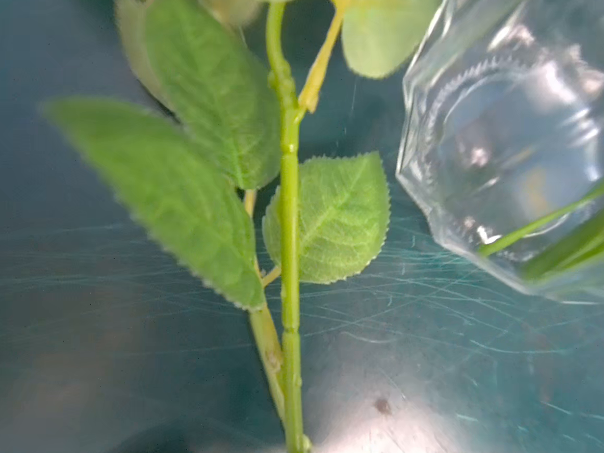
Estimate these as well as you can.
> distance from camera to the spot at (503, 373)? (in millimetres) Format: JSON
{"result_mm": 130}
> Could you work out the distance between the spot at (361, 386) and the spot at (110, 60)? (in millimetres) Format: JSON
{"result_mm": 146}
> Depth reading at the spot at (361, 386)? (in millimetres) Format: JSON
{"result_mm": 127}
> Range to the spot at (110, 60)? (in millimetres) Format: JSON
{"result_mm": 135}
> What's the camera depth reading for the spot at (223, 353)? (in millimetres) Format: JSON
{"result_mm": 126}
